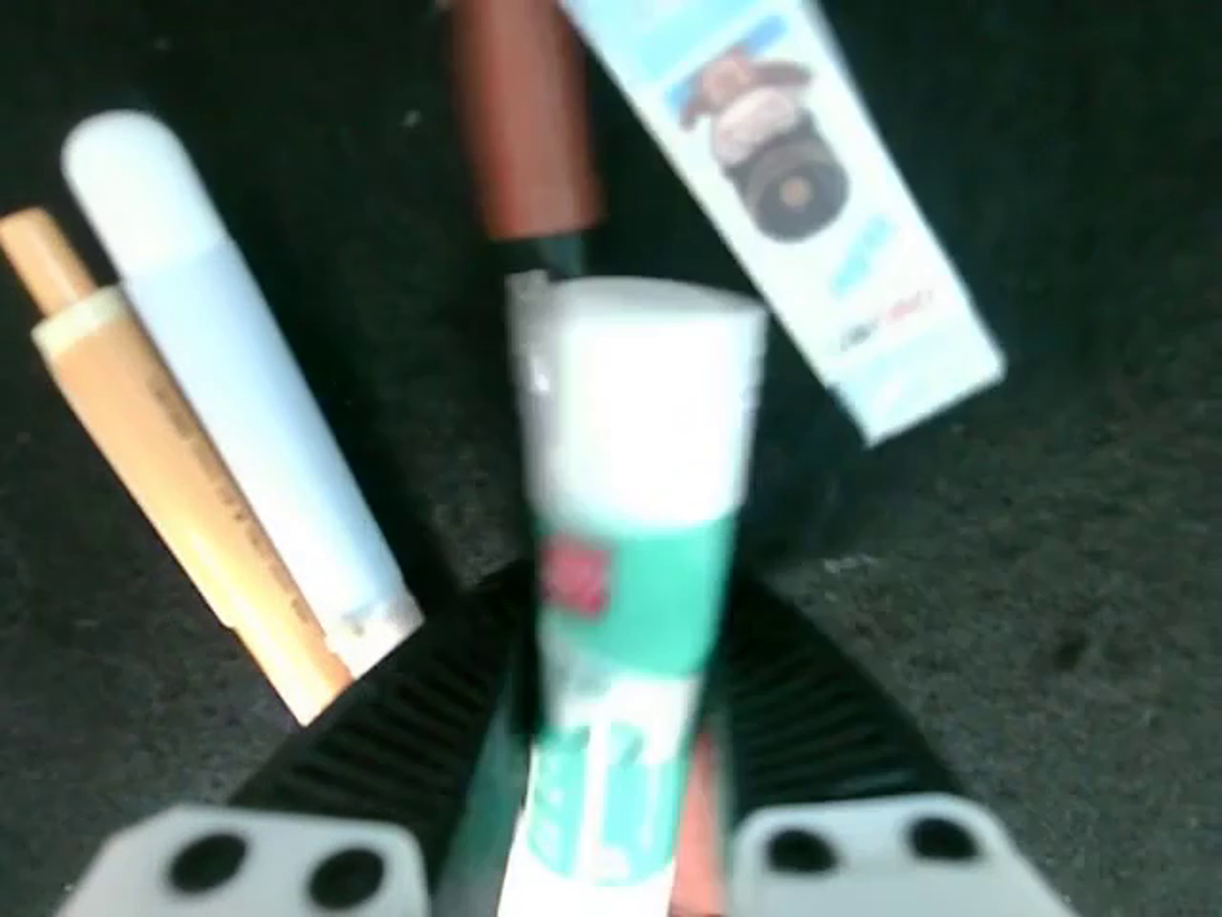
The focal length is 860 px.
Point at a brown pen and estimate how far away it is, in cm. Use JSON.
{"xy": [111, 377], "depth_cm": 11.5}
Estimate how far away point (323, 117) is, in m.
0.108
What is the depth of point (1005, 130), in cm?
10.3
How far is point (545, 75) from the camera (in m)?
0.101
